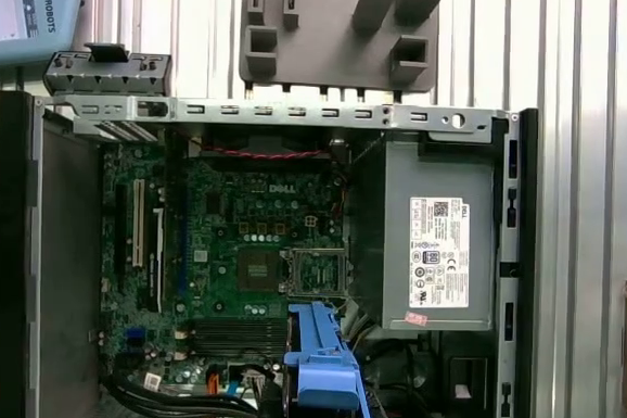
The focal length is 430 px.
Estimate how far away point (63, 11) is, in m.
0.40
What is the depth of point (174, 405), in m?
0.37
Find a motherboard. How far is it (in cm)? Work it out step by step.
Position in the image: (217, 241)
Edges: (102, 260), (345, 265)
Apparent size = sqrt((345 - 102)**2 + (265 - 260)**2) = 243 px
Actual size ~ 24.5 cm
Depth = focal length * actual size / apparent size = 430 * 24.5 / 243 = 43.4 cm
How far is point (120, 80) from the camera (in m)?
0.32
